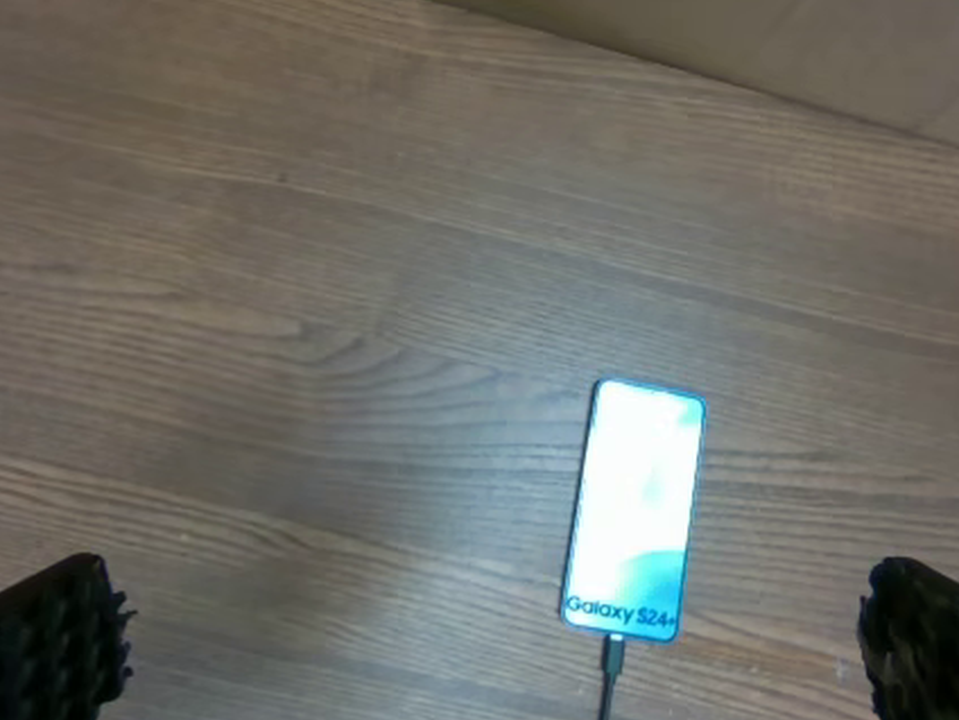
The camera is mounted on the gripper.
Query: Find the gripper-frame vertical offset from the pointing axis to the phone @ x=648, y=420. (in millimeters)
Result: It's 190 mm down.
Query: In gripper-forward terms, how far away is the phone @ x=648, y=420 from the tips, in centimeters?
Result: 34.3 cm in the pointing direction.
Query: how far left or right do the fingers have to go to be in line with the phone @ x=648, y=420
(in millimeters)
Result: Around 116 mm to the right.
